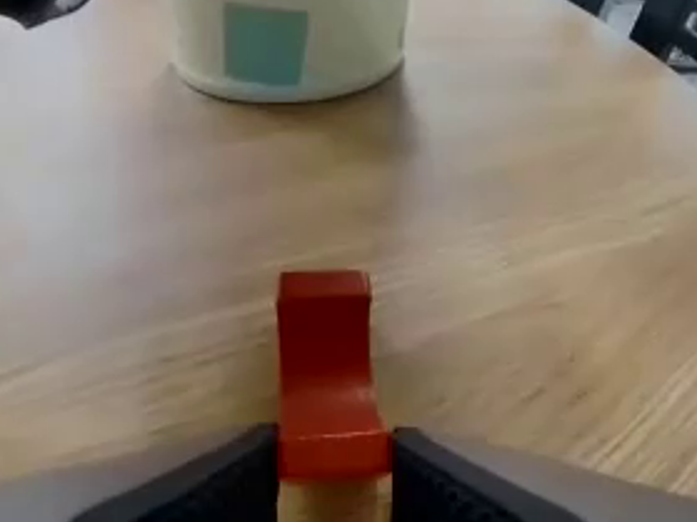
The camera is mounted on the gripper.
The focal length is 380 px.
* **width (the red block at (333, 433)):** 3 centimetres
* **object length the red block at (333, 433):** 7 centimetres
